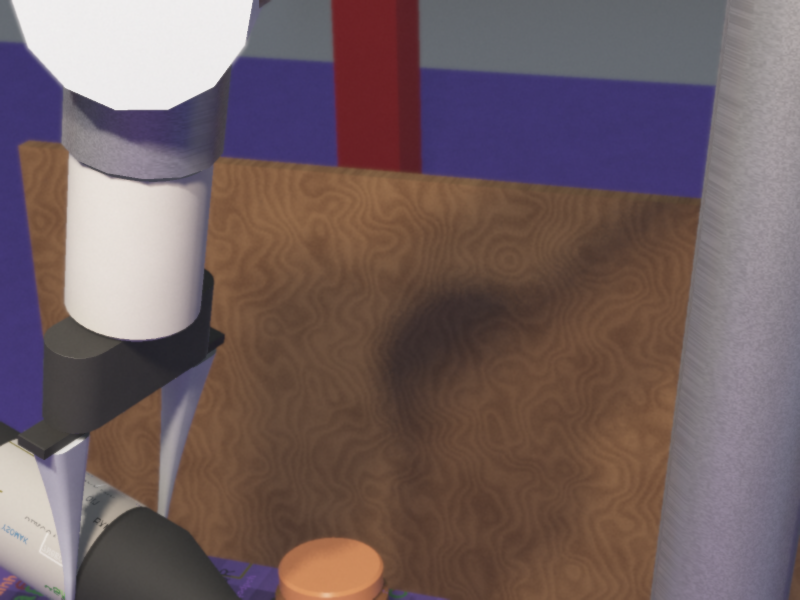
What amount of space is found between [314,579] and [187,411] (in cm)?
26.1

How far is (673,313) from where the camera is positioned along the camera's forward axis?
1.28m

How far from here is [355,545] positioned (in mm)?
933

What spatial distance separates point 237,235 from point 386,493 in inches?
11.87

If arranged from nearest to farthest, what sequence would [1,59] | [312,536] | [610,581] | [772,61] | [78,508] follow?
[772,61] → [78,508] → [610,581] → [312,536] → [1,59]

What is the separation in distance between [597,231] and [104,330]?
2.486 feet

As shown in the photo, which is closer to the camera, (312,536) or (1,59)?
(312,536)

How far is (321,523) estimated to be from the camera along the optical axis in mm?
1502

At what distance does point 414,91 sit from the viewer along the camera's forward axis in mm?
3630

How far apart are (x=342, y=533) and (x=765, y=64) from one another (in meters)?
1.01

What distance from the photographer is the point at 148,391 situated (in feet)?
2.04

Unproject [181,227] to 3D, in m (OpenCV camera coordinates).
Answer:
(-0.086, -0.028, 0.565)

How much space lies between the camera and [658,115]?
4864 mm

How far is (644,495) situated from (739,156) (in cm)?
81.9

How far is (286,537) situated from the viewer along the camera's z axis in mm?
1524

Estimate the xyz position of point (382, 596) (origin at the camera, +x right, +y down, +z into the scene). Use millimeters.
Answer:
(-11, 187, 910)

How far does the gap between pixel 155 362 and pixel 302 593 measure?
31.5cm

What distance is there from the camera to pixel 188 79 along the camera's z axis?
501mm

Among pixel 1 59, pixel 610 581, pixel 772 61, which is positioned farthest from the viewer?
pixel 1 59

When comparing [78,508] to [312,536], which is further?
[312,536]

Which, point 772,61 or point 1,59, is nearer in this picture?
point 772,61

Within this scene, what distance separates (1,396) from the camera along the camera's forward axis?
3.02 metres

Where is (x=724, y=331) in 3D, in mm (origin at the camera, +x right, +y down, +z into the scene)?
(138, 13, 612)
